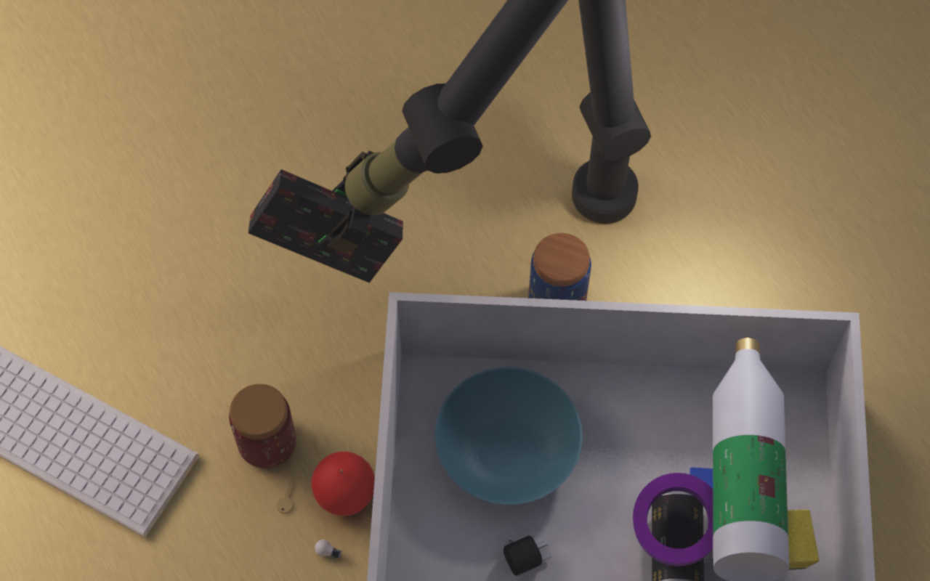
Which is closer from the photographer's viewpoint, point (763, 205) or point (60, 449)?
point (60, 449)

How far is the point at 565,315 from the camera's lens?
7.228 ft

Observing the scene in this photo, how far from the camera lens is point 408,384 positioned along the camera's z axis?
231.7 cm

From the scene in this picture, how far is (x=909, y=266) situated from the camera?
7.879 ft

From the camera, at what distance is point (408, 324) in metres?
2.252

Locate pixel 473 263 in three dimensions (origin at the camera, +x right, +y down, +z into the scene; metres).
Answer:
(0.012, -0.038, 2.403)

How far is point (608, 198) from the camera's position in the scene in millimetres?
2403

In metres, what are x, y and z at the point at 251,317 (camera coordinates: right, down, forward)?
(-0.295, 0.038, 2.365)

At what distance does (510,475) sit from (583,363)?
0.630 ft

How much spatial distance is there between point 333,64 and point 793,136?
687 millimetres

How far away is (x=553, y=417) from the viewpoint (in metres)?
2.274

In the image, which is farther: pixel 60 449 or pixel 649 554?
pixel 60 449

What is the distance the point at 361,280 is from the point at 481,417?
26.9 cm

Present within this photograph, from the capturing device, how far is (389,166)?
2.035 m

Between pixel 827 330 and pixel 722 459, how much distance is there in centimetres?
26.3

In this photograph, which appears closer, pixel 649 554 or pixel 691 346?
pixel 649 554

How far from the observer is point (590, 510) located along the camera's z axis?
88.04 inches
